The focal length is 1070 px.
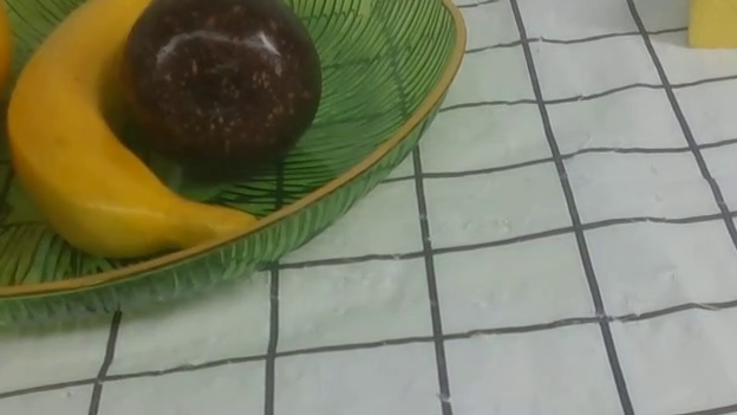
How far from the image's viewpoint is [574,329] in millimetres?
299

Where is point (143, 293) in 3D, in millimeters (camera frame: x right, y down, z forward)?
(-63, 24, 307)

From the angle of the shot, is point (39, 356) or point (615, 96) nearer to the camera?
point (39, 356)

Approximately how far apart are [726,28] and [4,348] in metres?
0.275

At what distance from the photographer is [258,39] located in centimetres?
34.5

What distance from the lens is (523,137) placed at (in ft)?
1.228

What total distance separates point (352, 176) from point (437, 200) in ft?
0.175

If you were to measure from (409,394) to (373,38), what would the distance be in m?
0.181

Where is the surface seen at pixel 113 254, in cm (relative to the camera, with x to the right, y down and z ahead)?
(-7.8, 1.5, 33.9)

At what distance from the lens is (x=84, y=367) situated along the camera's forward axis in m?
0.316

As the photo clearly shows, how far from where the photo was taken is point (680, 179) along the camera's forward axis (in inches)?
13.60

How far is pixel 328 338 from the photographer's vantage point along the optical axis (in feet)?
1.015

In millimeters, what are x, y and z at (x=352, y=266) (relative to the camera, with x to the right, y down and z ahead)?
(-5, 18, 334)

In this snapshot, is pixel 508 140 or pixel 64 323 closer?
pixel 64 323

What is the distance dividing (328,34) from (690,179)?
0.165 meters

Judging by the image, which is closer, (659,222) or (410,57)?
(659,222)

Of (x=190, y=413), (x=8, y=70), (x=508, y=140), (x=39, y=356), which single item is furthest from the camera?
(x=8, y=70)

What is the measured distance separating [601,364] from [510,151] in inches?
4.10

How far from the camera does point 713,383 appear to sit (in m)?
0.276

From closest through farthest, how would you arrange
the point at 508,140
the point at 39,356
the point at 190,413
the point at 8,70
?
the point at 190,413 → the point at 39,356 → the point at 508,140 → the point at 8,70

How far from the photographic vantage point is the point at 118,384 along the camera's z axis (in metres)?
0.307

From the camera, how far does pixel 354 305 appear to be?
32.0 cm

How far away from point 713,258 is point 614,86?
0.100 meters
